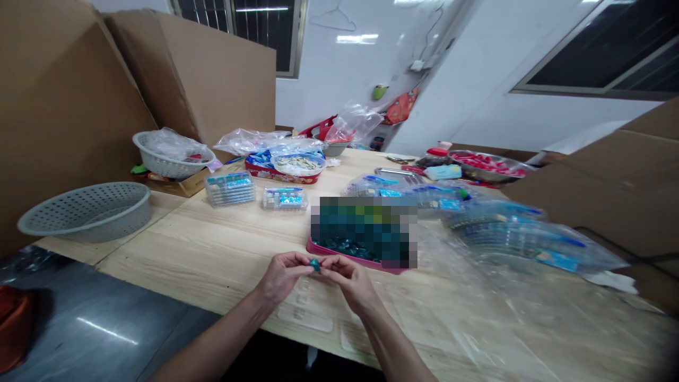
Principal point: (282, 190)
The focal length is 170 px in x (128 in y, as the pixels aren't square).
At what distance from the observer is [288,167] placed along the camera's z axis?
27.00 inches

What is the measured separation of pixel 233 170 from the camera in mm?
790

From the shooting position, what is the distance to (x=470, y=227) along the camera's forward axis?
0.491m

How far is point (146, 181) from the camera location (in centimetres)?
62.8

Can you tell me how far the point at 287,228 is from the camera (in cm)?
51.2

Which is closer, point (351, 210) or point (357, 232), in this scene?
point (357, 232)

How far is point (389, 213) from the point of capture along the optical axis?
575 mm

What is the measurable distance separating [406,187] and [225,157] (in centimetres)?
77.6

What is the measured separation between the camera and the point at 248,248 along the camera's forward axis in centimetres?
44.3

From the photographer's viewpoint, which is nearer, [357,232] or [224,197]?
[357,232]

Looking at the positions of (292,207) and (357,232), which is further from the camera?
(292,207)

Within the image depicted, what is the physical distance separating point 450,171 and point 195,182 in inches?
45.38

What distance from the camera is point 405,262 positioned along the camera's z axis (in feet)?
1.282

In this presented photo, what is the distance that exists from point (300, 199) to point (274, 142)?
0.468 m

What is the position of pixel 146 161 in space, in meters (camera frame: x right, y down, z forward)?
(-0.413, -0.116, 0.502)

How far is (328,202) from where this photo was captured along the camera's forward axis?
0.587 meters

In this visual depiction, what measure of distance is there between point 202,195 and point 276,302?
1.665 ft

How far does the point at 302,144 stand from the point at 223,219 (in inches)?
24.89

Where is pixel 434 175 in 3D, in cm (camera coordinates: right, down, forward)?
(75.8, -10.0, 82.8)

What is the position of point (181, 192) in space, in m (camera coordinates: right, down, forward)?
(-0.364, 0.008, 0.594)

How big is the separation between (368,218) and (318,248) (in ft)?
0.941
